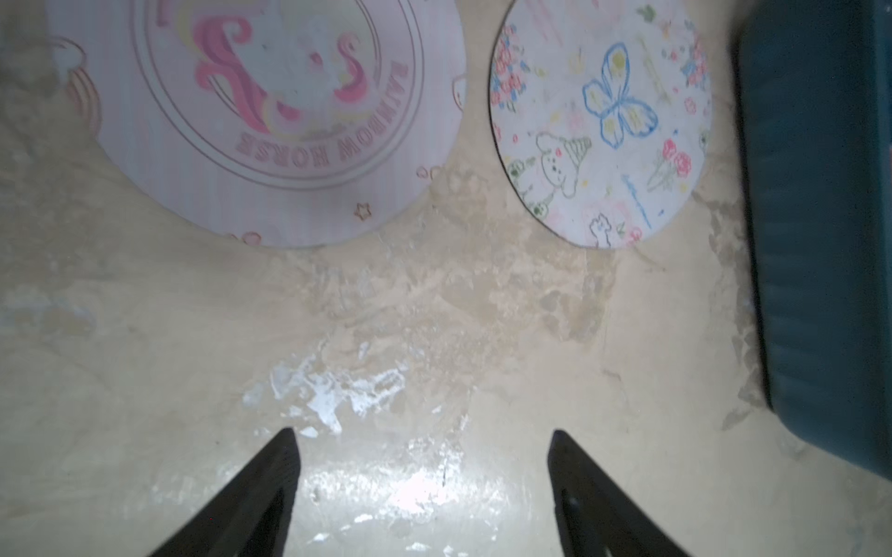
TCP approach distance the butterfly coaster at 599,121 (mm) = 151
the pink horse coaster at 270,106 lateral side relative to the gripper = left
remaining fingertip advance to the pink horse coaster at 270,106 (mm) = 96
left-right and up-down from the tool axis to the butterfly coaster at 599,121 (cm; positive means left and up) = -10.2, 7.9
